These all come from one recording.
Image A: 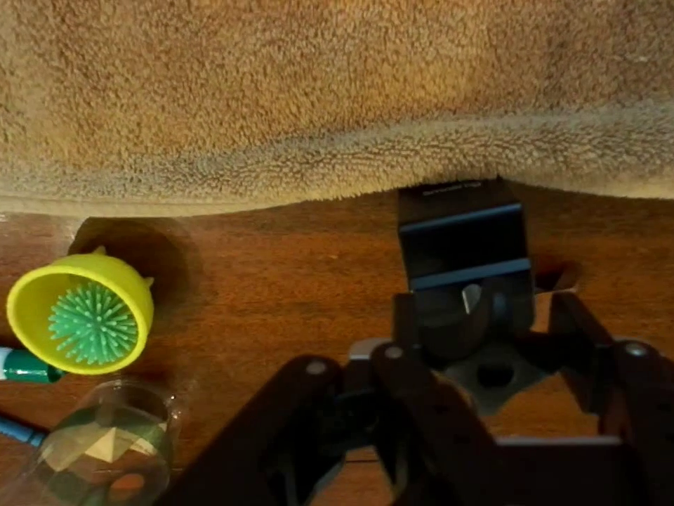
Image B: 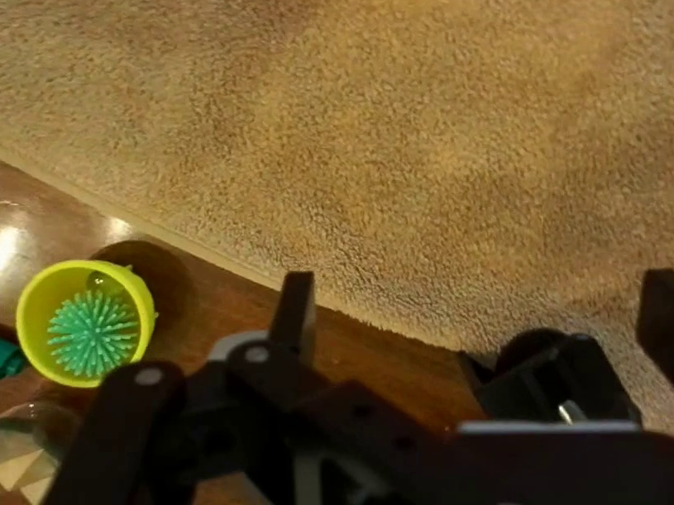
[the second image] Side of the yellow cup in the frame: left.
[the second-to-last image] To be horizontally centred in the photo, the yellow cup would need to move right.
